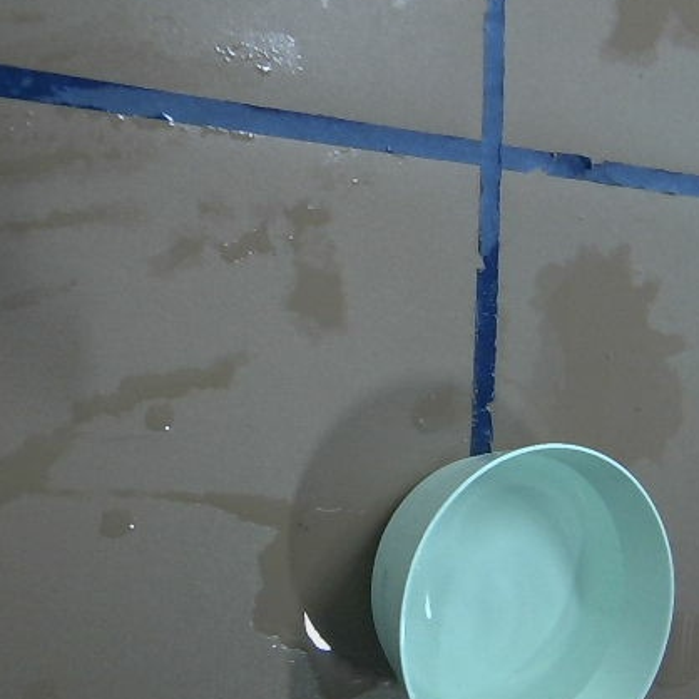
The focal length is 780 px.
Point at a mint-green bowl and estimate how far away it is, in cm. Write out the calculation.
Position in the image: (520, 584)
Edge pixels: (372, 596), (673, 596)
Apparent size = 673 − 372 = 301 px
True size ≈ 11.9 cm
Depth = focal length × true size ÷ apparent size = 780 × 11.9 ÷ 301 = 30.8 cm
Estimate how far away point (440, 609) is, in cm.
29.9
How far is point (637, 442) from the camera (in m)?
0.348
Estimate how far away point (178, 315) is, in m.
0.268
